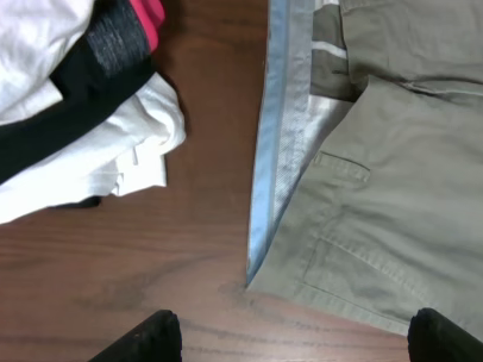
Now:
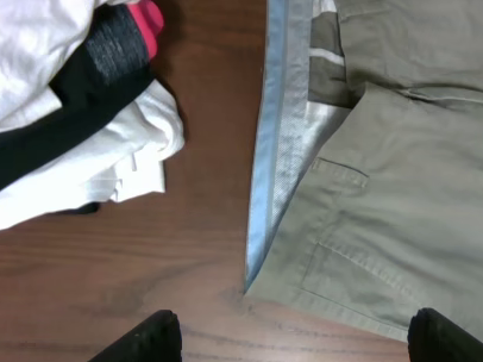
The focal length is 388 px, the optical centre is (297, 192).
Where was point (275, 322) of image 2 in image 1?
[277, 316]
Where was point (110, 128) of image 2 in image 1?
[110, 121]
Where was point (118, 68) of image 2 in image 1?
[119, 60]
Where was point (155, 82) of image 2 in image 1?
[156, 75]
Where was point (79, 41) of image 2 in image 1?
[79, 33]
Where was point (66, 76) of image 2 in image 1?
[66, 69]
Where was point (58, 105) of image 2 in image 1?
[59, 97]
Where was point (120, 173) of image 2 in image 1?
[121, 167]
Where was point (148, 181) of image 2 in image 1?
[149, 175]
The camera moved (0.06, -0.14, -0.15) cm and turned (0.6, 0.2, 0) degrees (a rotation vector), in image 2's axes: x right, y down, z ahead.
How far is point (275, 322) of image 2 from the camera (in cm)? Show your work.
Same point in image 1: (277, 316)
Lens distortion: small
With the camera's turn undone = (277, 316) rotated by (-0.6, -0.2, 0) degrees = (276, 321)
Parallax in x = 276 - 275 = 1 px, too small to triangulate
Depth by eye ≈ 33.8 cm
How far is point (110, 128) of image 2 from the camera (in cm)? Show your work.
Same point in image 1: (110, 121)
Lens distortion: small
With the camera's turn undone = (110, 121) rotated by (-0.6, -0.2, 0) degrees = (109, 125)
Parallax in y = 125 - 128 = -3 px, too small to triangulate
Depth by eye ≈ 28.8 cm
